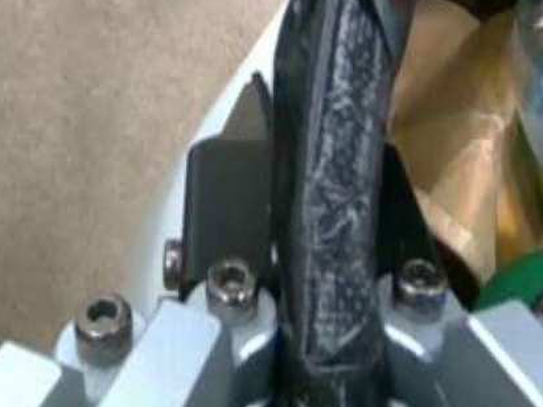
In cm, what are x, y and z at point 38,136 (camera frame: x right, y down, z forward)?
(-22.0, -4.7, 59.1)

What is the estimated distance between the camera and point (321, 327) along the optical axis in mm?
87

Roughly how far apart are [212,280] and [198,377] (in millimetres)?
17

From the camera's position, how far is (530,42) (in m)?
0.16

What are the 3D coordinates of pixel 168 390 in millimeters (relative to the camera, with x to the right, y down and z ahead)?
(-12, 16, 76)

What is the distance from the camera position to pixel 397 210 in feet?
0.37

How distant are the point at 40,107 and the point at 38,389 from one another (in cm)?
56.4

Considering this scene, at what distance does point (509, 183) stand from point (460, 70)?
27 millimetres

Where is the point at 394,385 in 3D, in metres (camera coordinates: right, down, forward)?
(0.017, 0.019, 0.096)

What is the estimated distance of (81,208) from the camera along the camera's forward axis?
59.7 cm

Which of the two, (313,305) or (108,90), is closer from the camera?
(313,305)

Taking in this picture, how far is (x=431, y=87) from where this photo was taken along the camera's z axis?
0.18m

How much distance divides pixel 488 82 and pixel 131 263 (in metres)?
0.48

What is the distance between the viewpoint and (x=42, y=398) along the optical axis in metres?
0.08

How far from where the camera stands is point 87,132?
2.041ft

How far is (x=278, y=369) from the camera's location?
0.307ft

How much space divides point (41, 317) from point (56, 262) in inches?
1.60

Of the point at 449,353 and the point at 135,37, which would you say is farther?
the point at 135,37

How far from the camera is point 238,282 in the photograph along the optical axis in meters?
0.09

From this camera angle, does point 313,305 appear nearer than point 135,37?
Yes

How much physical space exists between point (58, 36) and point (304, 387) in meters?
0.61
